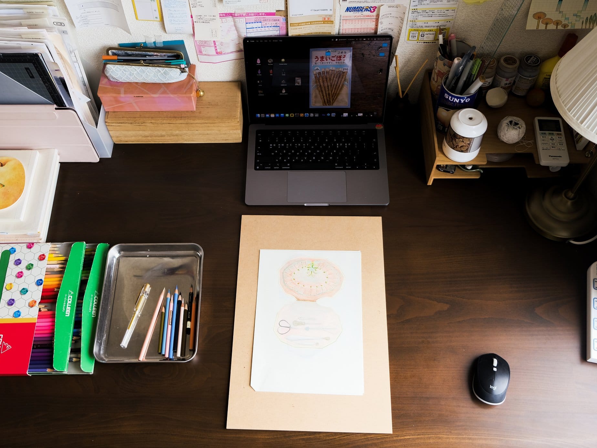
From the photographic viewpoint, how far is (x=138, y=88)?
103 cm

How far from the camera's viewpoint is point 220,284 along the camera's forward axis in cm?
95

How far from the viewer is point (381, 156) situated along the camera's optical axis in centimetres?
106

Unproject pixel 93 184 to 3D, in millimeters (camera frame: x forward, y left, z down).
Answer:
(1079, 487, -94)

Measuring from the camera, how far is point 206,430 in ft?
2.74

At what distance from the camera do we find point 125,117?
3.50 ft

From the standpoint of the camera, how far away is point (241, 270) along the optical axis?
0.96 m

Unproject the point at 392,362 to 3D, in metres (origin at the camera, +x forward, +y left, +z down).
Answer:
(0.87, -0.18, 0.27)

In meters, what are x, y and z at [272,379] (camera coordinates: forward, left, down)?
(0.86, 0.05, 0.30)

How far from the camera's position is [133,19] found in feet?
3.17

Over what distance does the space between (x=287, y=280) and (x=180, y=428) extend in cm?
34

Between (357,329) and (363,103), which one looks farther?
(363,103)

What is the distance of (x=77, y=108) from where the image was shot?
101 centimetres

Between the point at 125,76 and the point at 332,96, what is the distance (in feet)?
1.53

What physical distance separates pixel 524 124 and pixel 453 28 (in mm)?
259

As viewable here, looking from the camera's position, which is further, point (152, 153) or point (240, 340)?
point (152, 153)

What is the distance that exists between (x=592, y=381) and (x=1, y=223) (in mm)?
1231

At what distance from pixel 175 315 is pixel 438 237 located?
59cm

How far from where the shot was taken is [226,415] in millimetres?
847

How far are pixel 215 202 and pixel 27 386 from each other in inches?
20.4
